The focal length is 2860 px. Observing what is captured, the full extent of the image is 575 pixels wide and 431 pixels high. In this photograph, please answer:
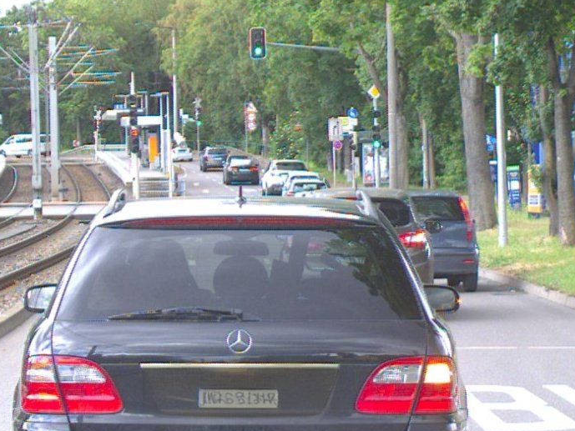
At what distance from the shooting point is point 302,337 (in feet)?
33.7

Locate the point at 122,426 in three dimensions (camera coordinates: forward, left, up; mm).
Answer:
(10247, 591, -754)

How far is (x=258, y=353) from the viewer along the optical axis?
10.2m

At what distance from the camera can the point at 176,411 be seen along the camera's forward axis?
33.6 feet

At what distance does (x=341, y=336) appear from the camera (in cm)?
1026

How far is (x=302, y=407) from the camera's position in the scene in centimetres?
1029

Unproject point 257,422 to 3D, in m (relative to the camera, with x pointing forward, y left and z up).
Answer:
(10.31, 0.11, -0.74)

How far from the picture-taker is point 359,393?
33.8 ft

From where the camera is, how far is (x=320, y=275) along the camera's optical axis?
1041 cm

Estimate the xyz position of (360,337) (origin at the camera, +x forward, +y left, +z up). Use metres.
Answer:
(10.28, -0.26, -0.43)

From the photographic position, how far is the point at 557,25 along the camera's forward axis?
150 ft

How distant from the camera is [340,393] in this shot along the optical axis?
10.4 metres
